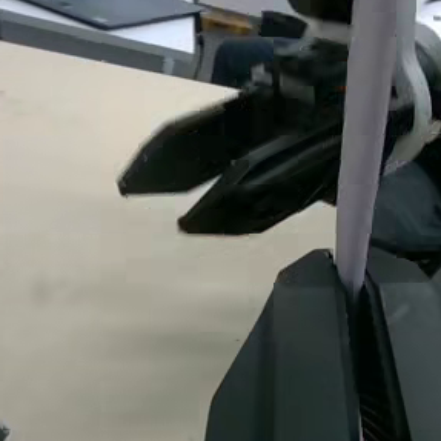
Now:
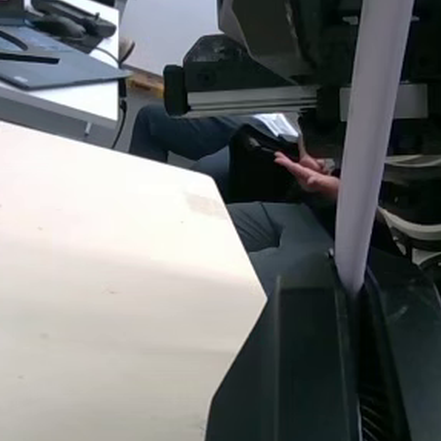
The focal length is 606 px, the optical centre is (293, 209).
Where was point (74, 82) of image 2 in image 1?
[151, 19]
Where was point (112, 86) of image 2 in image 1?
[188, 21]
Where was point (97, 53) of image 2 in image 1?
out of view
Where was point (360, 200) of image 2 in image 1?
moved
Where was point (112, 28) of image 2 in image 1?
out of view
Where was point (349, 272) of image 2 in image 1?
on the gripper
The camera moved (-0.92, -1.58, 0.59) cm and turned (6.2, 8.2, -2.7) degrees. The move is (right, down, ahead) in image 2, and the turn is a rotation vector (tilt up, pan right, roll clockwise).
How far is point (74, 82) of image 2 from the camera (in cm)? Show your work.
Same point in image 1: (151, 19)
Lens distortion: small
Without the rotation = (151, 19) rotated by (-6.2, -8.2, 2.7) degrees = (69, 74)
Parallax in y = 74 − 82 = -8 px, too small to triangulate
Depth by eye ≈ 93.4 cm
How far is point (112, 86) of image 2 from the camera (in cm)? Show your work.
Same point in image 1: (188, 21)
Lens distortion: small
Without the rotation = (188, 21) rotated by (-6.2, -8.2, 2.7) degrees = (108, 79)
Parallax in y = 79 − 86 = -7 px, too small to triangulate
Depth by eye ≈ 103.9 cm
